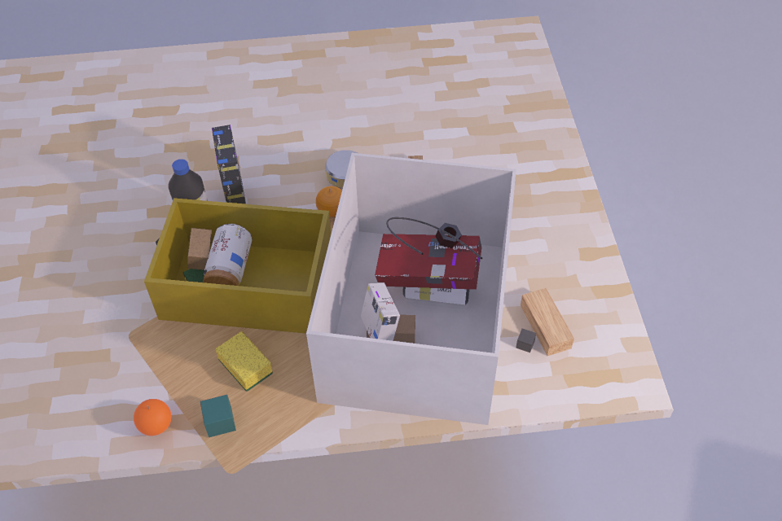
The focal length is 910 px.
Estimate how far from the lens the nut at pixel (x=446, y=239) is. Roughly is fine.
about 5 feet

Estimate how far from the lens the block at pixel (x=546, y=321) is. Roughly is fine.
about 5 feet

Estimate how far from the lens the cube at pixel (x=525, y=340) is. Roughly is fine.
about 5 feet

